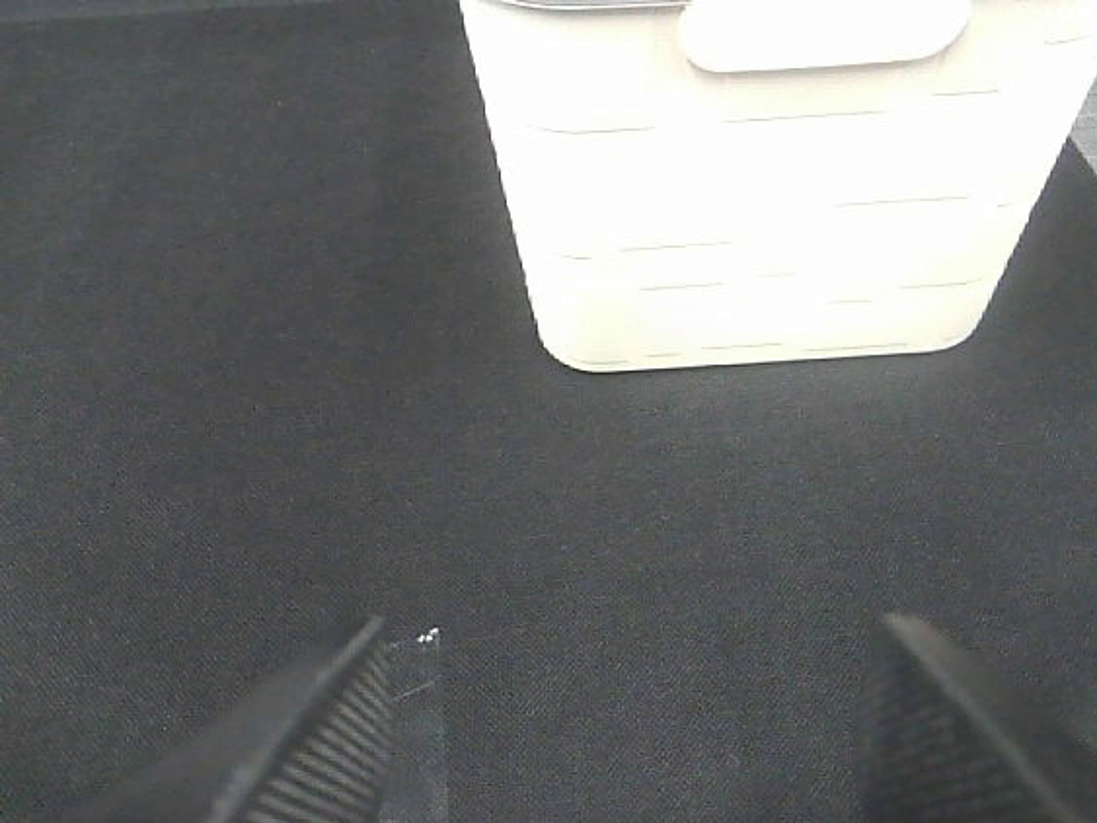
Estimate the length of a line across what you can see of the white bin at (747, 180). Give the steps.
True size: about 20.7 cm
Edge pixels: (503, 185), (1043, 185)
Size in pixels = 1043 - 503 = 540 px
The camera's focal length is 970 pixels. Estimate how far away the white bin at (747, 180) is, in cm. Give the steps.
Distance = focal length * true size / size in pixels = 970 * 20.7 / 540 = 37.2 cm
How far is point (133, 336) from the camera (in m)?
0.480
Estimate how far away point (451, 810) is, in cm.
33.7
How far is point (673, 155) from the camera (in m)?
0.355
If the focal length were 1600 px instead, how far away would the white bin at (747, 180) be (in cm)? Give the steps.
Distance = focal length * true size / size in pixels = 1600 * 20.7 / 540 = 61.3 cm
